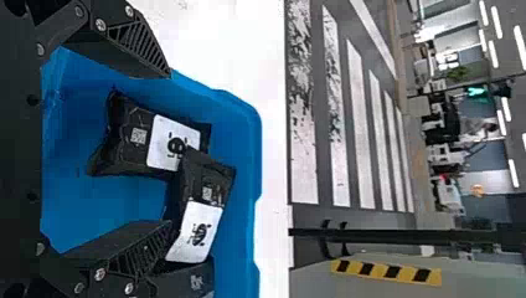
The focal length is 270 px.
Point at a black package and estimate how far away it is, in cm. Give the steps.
Pixel: (200, 188)
Opposite edges: (173, 261), (210, 157)
Apparent size = sqrt((210 - 173)**2 + (261 - 157)**2) = 110 px
Physical size ~ 11.8 cm
Depth = focal length * physical size / apparent size = 270 * 11.8 / 110 = 29.0 cm
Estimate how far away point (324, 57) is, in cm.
285.7
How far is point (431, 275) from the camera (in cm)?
184.9
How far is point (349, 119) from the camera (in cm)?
319.5
